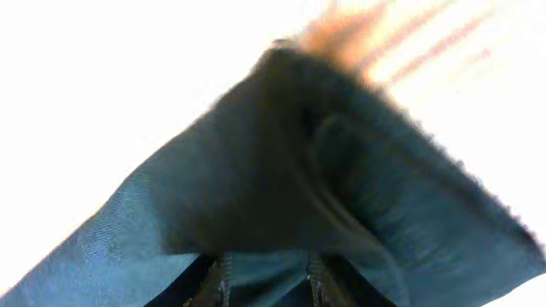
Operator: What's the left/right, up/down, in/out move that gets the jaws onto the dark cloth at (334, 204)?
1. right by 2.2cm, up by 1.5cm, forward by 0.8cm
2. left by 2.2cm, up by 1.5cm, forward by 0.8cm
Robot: 1
